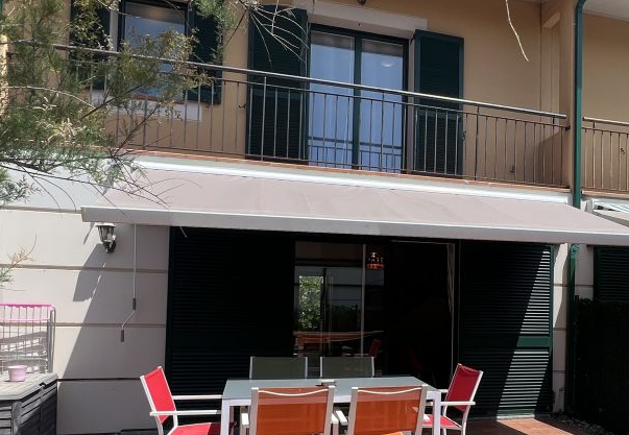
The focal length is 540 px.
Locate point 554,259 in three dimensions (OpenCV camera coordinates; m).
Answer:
(4.20, 0.71, 8.77)

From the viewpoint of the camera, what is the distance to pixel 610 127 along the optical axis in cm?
988

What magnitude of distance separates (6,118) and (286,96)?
6.44 m

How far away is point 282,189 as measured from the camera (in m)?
7.60

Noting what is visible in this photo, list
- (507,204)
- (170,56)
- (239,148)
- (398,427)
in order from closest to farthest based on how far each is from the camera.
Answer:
(170,56), (398,427), (507,204), (239,148)

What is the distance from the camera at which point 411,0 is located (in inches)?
391

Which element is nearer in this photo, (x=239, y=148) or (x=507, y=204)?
(x=507, y=204)

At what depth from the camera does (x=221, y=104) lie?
29.5 ft

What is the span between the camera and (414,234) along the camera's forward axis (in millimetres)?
5910

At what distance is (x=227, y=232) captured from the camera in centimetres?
837

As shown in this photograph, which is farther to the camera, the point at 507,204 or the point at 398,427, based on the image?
the point at 507,204

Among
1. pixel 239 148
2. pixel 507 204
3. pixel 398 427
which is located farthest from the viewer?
pixel 239 148

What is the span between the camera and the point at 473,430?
304 inches

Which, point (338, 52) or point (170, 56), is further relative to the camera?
point (338, 52)

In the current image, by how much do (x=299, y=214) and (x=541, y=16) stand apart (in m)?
6.91

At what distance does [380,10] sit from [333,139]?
237cm

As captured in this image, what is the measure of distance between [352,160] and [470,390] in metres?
4.45

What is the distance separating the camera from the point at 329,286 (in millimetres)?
9193

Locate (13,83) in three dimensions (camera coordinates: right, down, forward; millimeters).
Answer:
(-1467, -641, 3276)

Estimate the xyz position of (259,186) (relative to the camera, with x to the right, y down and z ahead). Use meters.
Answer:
(-0.63, -0.36, 7.64)

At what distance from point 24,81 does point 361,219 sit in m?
3.36

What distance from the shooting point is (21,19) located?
346 centimetres

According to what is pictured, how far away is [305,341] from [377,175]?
299 centimetres
